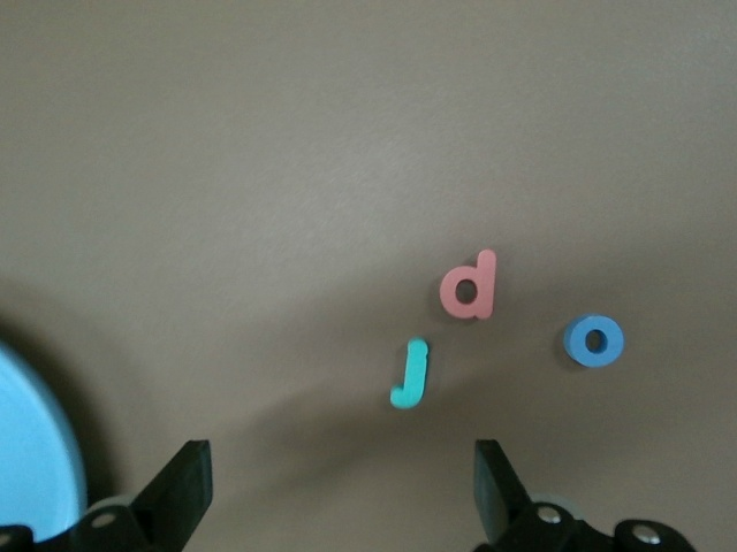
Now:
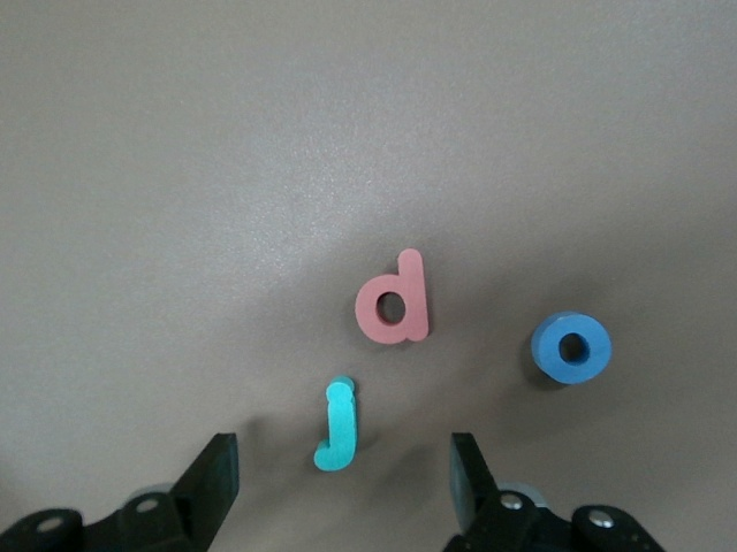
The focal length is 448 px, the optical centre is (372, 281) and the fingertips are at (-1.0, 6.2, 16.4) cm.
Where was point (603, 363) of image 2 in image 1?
[616, 355]
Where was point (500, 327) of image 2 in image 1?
[544, 318]
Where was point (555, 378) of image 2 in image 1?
[579, 362]
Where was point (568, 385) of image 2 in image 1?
[588, 368]
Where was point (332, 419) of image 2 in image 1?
[408, 368]
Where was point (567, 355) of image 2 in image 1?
[590, 346]
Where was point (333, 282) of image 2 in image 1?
[424, 266]
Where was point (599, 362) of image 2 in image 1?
[613, 354]
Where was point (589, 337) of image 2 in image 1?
[608, 334]
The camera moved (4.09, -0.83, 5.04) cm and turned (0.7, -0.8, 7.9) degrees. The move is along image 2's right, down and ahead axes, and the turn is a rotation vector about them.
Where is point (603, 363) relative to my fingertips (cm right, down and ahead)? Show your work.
In image 1: (616, 355)
Lens distortion: small
Corrected for the turn = (616, 355) rotated by (-0.7, 0.8, -7.9) degrees = (633, 326)
Parallax in y = 326 - 363 = -37 px
Pixels from centre = 326 - 281 = 45 px
Depth = (focal length * move down - pixels from centre * move ahead) / parallax = (448 * (-0.83) - 45 * 5.04) / (-37) = (-371.84 - 226.8) / (-37) = -598.64 / (-37) = 16.2 cm
Right of the camera: about 8.5 cm
Down from the camera: about 3.0 cm
From the fingertips = (right, down, depth) - fingertips = (8.5, 3.0, 16.2) - (-1.0, 6.2, 16.4) = (9.5, -3.2, -0.2) cm
Is that point where the fingertips would close? no
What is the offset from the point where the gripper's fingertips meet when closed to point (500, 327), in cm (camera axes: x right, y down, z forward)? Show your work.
In image 1: (544, 318)
Lens distortion: small
Corrected for the turn = (544, 318) rotated by (-0.7, 0.8, -7.9) degrees = (555, 299)
Parallax in x = 555 - 500 = 55 px
Pixels from centre = 555 - 372 = 183 px
Depth = (focal length * move right - pixels from centre * move ahead) / parallax = (448 * 4.09 - 183 * 5.04) / 55 = (1832.32 - 922.32) / 55 = 910 / 55 = 16.5 cm
Right of the camera = (x - centre x) * depth / focal length = (500 - 372) * 16.5 / 448 = 4.7 cm
Down from the camera = (y - centre y) * depth / focal length = (327 - 281) * 16.5 / 448 = 1.7 cm
From the fingertips = (right, down, depth) - fingertips = (4.7, 1.7, 16.5) - (-1.0, 6.2, 16.4) = (5.7, -4.5, 0.1) cm
Is that point where the fingertips would close? no
